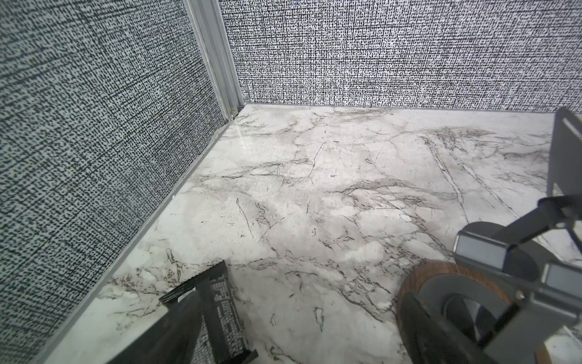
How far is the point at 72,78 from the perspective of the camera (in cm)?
21.7

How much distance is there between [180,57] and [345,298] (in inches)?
16.56

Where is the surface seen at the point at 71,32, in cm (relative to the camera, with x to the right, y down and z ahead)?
(-23.9, -15.1, 21.3)

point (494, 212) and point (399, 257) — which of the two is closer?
point (399, 257)

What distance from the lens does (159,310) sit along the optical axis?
0.589 ft

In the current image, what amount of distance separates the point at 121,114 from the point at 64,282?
0.193 meters

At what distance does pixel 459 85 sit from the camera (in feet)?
1.229

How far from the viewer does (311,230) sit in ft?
0.723

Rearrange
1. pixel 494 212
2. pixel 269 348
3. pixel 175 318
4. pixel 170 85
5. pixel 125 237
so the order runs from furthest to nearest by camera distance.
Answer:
pixel 170 85
pixel 125 237
pixel 494 212
pixel 269 348
pixel 175 318

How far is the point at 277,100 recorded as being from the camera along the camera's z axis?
464mm

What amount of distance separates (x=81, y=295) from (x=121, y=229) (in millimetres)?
77

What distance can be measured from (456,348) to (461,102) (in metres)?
0.462

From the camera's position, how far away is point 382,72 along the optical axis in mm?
390

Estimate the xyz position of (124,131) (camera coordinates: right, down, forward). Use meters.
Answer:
(-0.234, -0.068, 0.271)

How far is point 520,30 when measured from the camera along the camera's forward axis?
0.314 m

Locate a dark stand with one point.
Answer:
[472,299]

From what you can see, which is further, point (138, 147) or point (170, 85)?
point (170, 85)

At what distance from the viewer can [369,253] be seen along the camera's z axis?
199 millimetres
